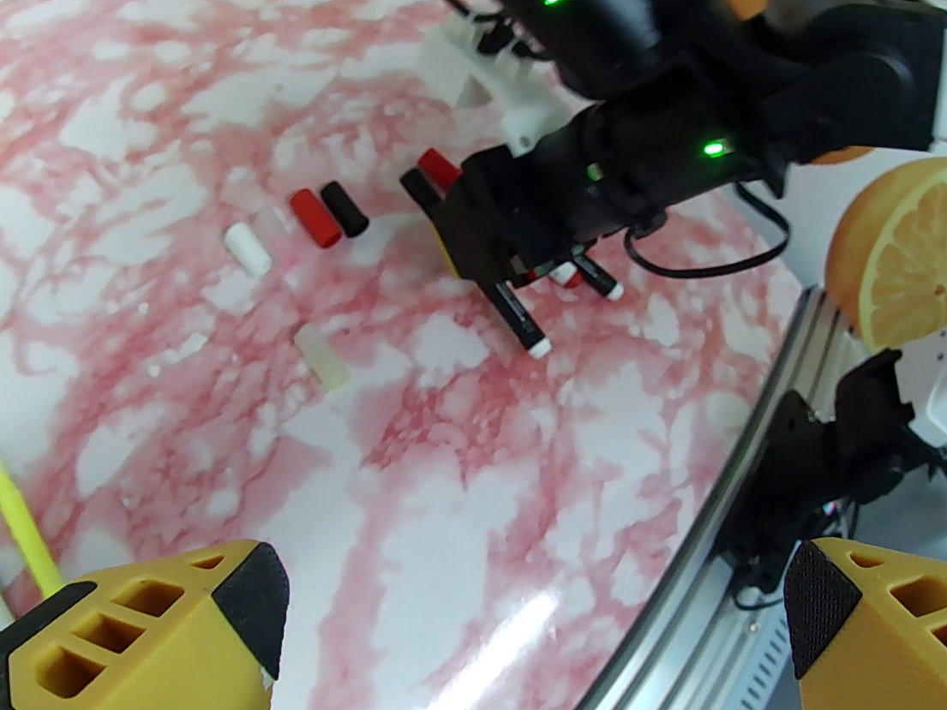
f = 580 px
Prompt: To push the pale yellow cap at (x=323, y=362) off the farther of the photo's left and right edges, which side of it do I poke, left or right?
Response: left

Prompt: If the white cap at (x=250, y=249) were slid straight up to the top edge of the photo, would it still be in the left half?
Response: yes

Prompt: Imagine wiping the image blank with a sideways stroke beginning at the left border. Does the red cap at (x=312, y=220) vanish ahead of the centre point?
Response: yes

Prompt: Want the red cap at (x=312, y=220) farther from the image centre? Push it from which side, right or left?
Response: right

